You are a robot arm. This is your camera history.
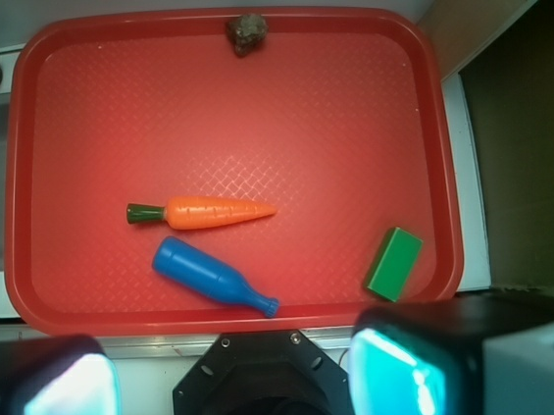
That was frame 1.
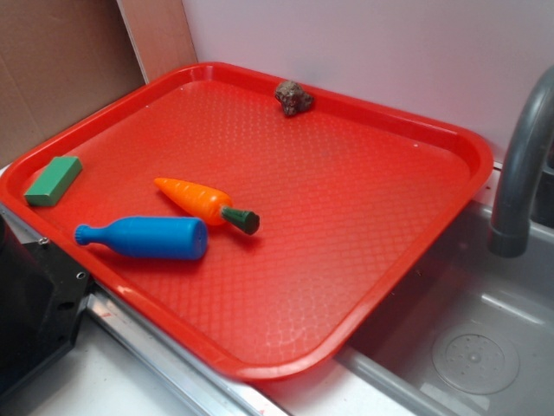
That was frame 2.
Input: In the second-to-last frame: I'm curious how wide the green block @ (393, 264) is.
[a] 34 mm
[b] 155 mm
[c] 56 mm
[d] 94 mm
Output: a
